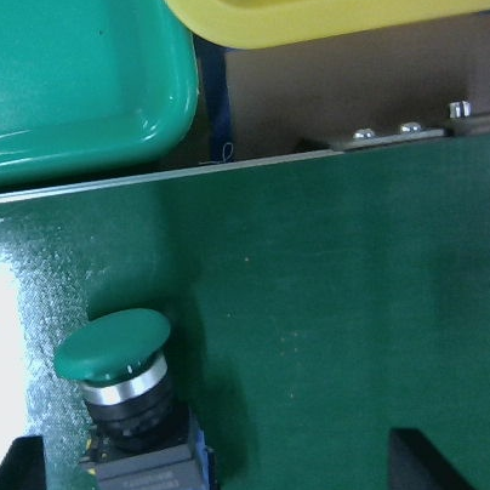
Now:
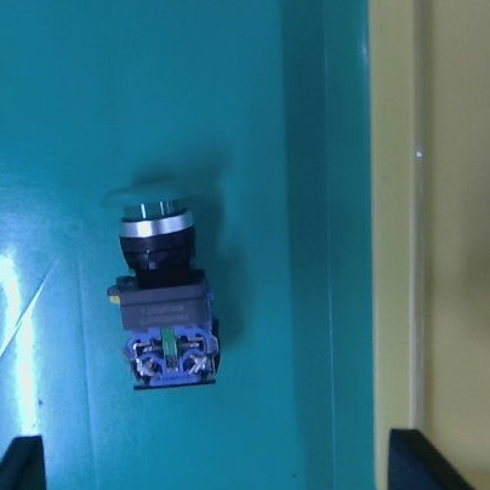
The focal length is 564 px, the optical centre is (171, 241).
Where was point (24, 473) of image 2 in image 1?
on the gripper
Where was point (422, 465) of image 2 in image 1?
on the gripper
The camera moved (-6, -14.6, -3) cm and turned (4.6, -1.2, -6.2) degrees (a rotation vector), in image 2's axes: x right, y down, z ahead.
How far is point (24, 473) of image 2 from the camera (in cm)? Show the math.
In image 1: it moves with the camera, so can't triangulate
Depth by eye ~ 12.7 cm
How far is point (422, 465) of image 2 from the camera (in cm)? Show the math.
In image 1: it moves with the camera, so can't triangulate
Depth by eye ~ 12.5 cm
